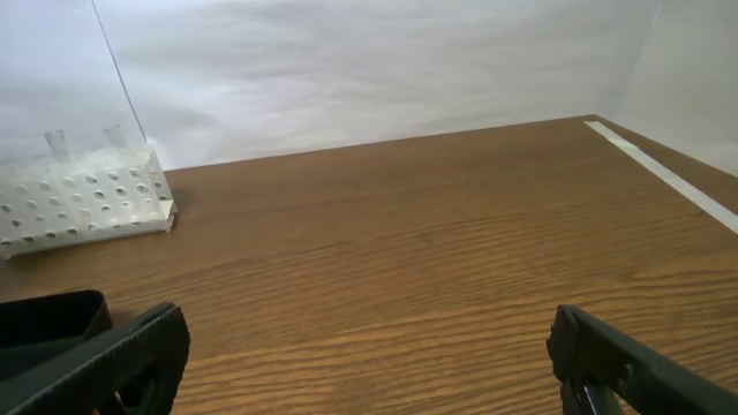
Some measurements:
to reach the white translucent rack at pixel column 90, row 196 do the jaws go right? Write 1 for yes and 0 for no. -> 0
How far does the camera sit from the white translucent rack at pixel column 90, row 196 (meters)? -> Around 0.411 m.
